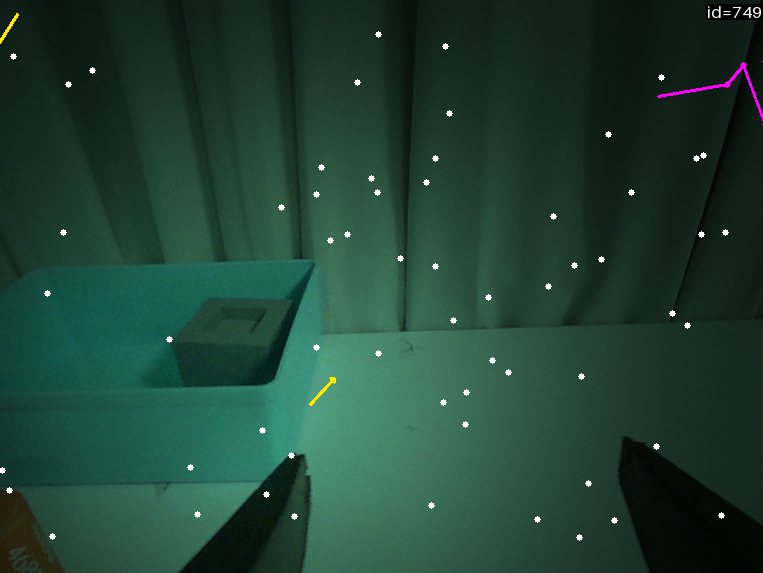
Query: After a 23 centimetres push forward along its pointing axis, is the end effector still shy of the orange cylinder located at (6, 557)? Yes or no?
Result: no
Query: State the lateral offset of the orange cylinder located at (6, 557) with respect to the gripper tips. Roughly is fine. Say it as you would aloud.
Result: left: twenty-four centimetres
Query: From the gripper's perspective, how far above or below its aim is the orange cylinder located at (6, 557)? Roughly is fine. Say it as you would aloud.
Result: down: twenty centimetres
